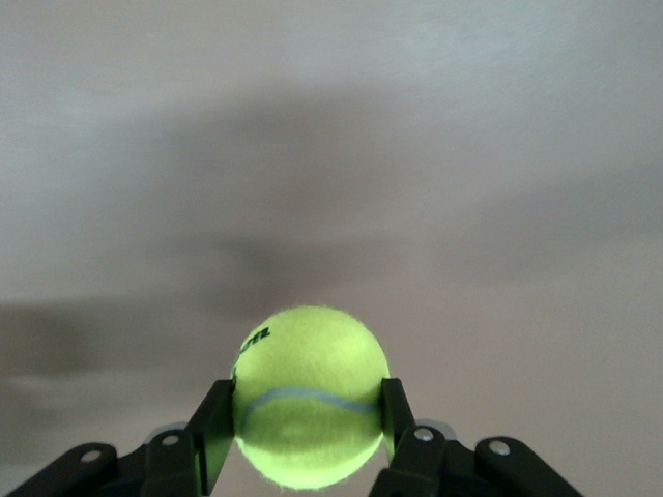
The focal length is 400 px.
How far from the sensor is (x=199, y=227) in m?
0.310

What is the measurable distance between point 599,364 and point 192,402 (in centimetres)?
36.3

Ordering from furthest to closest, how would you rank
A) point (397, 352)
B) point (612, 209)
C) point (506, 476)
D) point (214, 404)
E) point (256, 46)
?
point (397, 352), point (612, 209), point (256, 46), point (214, 404), point (506, 476)

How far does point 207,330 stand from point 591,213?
1.030 ft

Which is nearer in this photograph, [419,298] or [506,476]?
[506,476]

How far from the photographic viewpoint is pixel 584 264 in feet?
0.967

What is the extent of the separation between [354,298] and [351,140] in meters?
0.124

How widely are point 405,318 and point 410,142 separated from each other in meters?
0.139

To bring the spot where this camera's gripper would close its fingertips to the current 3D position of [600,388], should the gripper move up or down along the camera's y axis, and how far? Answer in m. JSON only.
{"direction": "down", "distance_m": 0.058}

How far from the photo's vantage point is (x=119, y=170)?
0.977 ft

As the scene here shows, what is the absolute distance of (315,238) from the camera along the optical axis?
305mm

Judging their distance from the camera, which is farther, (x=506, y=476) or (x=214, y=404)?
(x=214, y=404)

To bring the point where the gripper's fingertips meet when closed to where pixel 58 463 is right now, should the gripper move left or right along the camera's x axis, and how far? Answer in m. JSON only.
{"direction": "left", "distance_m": 0.060}

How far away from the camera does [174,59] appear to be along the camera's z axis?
26.4 cm

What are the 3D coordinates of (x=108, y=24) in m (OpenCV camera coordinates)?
(-0.148, -0.148, 0.259)

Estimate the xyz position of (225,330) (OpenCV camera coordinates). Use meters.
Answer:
(-0.094, 0.070, 0.347)

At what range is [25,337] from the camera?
1.209 ft

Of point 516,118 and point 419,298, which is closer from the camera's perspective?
point 516,118

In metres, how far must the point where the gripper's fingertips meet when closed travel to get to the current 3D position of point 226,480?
0.323

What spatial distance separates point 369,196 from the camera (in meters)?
0.288

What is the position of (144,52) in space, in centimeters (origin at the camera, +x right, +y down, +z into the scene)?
(-12.6, -13.2, 26.4)

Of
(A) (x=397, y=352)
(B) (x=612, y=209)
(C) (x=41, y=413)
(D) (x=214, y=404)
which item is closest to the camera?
(D) (x=214, y=404)

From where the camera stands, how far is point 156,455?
0.105 meters

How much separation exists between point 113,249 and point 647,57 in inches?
15.61

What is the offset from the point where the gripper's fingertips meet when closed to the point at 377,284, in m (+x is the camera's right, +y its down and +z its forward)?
(0.045, -0.033, 0.152)

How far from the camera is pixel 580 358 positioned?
0.327m

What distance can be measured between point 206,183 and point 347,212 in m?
0.106
